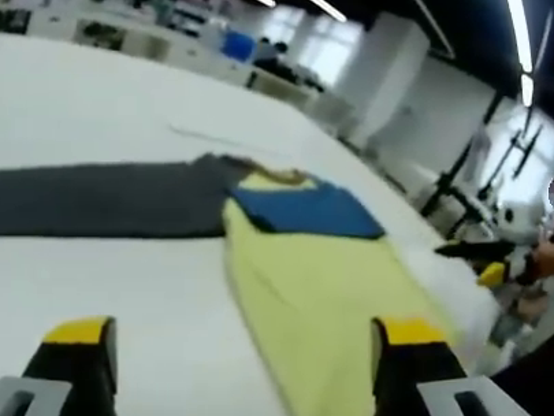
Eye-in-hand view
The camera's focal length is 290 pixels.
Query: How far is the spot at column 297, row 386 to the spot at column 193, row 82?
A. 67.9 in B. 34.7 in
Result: B
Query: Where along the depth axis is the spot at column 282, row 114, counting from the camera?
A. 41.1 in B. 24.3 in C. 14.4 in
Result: A
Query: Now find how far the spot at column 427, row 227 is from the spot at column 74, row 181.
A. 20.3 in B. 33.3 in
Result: B
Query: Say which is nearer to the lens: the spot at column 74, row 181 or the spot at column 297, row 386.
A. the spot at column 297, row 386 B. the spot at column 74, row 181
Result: A
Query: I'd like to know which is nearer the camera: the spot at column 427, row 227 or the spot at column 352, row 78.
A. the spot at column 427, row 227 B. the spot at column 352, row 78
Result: A
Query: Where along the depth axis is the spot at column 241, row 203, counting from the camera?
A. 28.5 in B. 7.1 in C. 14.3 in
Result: C
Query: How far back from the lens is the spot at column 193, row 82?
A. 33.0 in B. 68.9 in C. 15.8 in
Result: A
